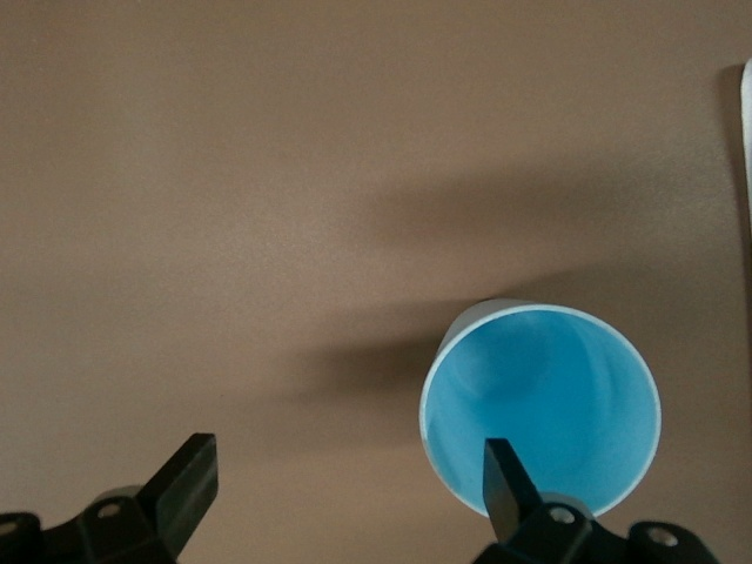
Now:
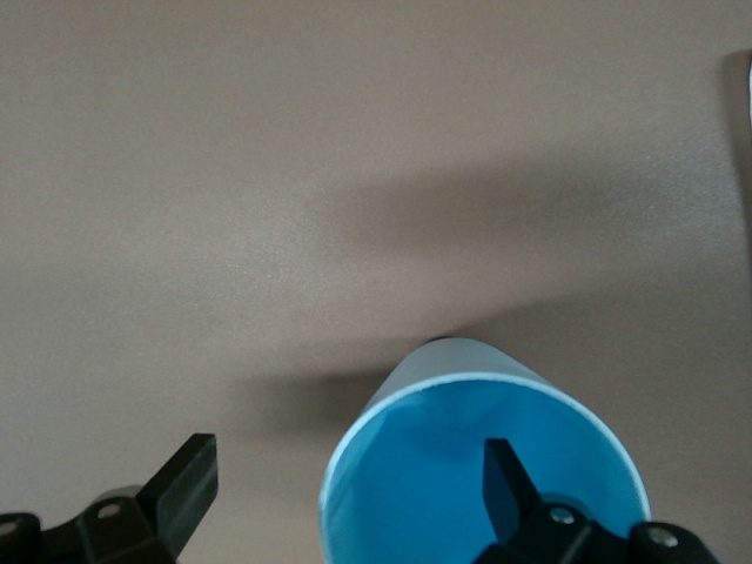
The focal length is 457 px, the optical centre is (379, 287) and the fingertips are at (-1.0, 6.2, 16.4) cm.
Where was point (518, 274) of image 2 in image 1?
[551, 247]
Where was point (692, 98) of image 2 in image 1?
[694, 103]
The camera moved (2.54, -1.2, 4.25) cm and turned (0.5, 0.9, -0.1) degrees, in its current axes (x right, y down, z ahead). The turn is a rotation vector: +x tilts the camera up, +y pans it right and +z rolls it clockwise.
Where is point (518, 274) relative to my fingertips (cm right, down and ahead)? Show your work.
Match in image 1: (551, 247)
Lens distortion: small
With the camera's turn undone = (551, 247) rotated by (-0.5, -0.9, 0.1) degrees = (543, 252)
Parallax in x = 543 − 518 = 25 px
Pixels from centre = 543 − 379 = 164 px
Depth = (focal length × move right − pixels from centre × move ahead) ÷ parallax = (457 × 2.54 − 164 × 4.25) ÷ 25 = (1160.78 − 697) ÷ 25 = 463.78 ÷ 25 = 18.6 cm
Right of the camera = (x − centre x) × depth ÷ focal length = (518 − 379) × 18.6 ÷ 457 = 5.7 cm
Down from the camera = (y − centre y) × depth ÷ focal length = (274 − 287) × 18.6 ÷ 457 = -0.5 cm
Offset = (right, down, depth) − fingertips = (5.7, -0.5, 18.6) − (-1.0, 6.2, 16.4) = (6.7, -6.7, 2.2) cm
If I closed now, would that point be between the fingertips? no
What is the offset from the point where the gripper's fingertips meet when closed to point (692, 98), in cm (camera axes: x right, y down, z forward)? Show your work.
Match in image 1: (694, 103)
Lens distortion: small
With the camera's turn undone = (694, 103) rotated by (-0.5, -0.9, 0.1) degrees = (683, 110)
Parallax in y = 110 − 98 = 12 px
Pixels from centre = 110 − 287 = -177 px
Depth = (focal length × move down − pixels from centre × move ahead) ÷ parallax = (457 × (-1.2) − (-177) × 4.25) ÷ 12 = (-548.4 − (-752.25)) ÷ 12 = 203.85 ÷ 12 = 17.0 cm
Right of the camera ≈ 11.8 cm
Down from the camera ≈ -7.1 cm
Offset = (right, down, depth) − fingertips = (11.8, -7.1, 17.0) − (-1.0, 6.2, 16.4) = (12.8, -13.3, 0.6) cm
If I closed now, would that point be between the fingertips? no
